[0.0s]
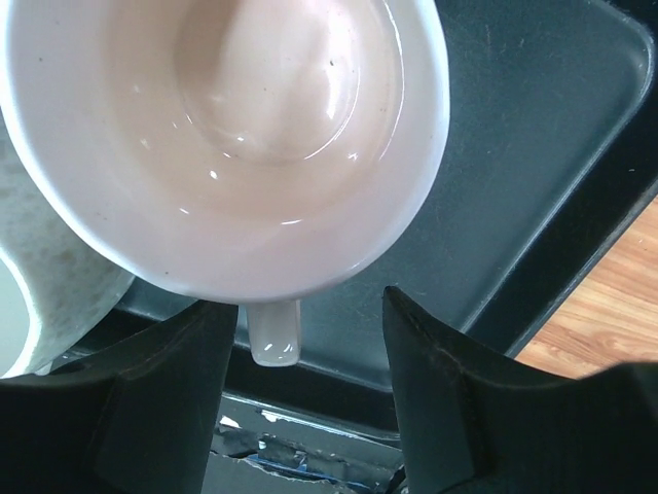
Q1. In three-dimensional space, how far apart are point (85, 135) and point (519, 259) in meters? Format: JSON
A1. {"result_m": 0.191}

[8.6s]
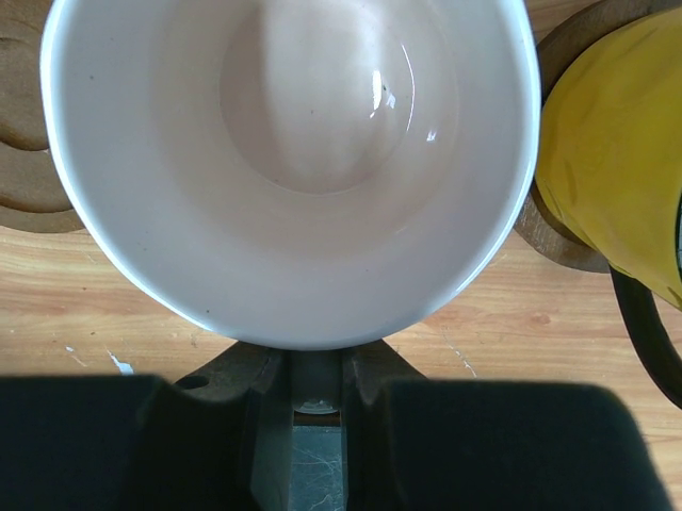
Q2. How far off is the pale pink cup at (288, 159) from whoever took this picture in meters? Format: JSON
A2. {"result_m": 0.145}

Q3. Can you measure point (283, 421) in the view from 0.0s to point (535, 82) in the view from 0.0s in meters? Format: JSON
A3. {"result_m": 0.230}

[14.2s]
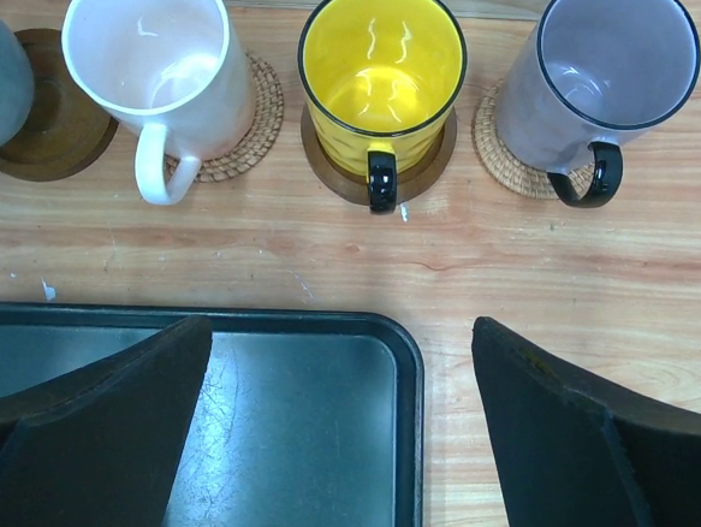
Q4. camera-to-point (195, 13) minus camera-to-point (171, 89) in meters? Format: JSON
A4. {"result_m": -0.051}

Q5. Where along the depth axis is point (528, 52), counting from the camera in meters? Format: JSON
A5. {"result_m": 0.257}

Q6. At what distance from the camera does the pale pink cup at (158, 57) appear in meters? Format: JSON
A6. {"result_m": 0.309}

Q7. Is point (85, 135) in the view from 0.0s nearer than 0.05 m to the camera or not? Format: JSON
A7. {"result": false}

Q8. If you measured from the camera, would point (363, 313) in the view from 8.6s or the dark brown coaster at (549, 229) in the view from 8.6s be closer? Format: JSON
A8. {"result": "point (363, 313) in the view from 8.6s"}

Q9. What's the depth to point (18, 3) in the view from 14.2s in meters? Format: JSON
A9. {"result_m": 0.351}

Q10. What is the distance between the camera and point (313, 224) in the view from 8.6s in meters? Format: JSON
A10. {"result_m": 0.126}

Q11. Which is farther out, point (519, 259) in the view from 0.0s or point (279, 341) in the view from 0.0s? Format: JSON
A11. {"result": "point (519, 259) in the view from 0.0s"}

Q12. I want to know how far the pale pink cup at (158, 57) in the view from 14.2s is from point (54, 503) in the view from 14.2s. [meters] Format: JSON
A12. {"result_m": 0.303}

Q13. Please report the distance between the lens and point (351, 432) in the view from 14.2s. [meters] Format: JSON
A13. {"result_m": 0.310}

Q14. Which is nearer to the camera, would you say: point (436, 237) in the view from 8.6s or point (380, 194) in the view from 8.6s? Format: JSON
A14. {"result": "point (436, 237) in the view from 8.6s"}

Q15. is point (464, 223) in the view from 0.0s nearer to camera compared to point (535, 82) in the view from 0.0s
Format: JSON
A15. {"result": false}

